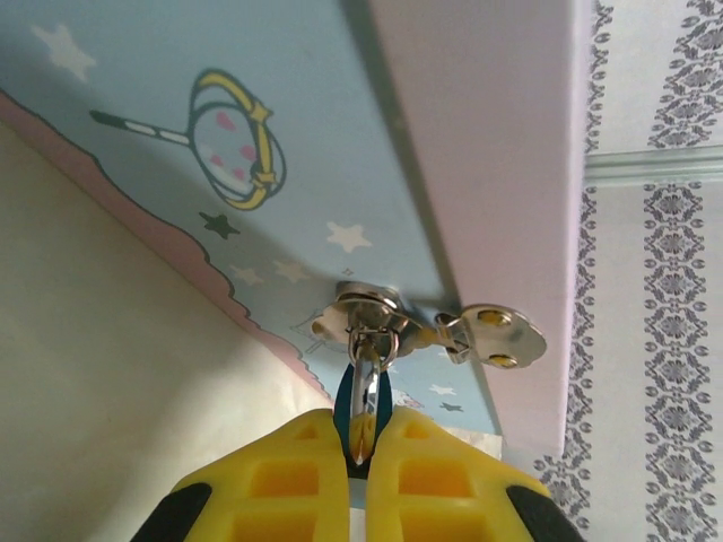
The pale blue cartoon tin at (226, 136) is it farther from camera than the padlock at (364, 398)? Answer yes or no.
No.
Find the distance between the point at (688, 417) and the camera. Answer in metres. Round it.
0.56
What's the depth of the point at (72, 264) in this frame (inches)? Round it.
3
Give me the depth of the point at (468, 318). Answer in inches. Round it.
3
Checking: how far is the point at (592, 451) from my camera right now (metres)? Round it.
0.59
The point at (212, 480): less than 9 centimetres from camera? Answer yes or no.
Yes.
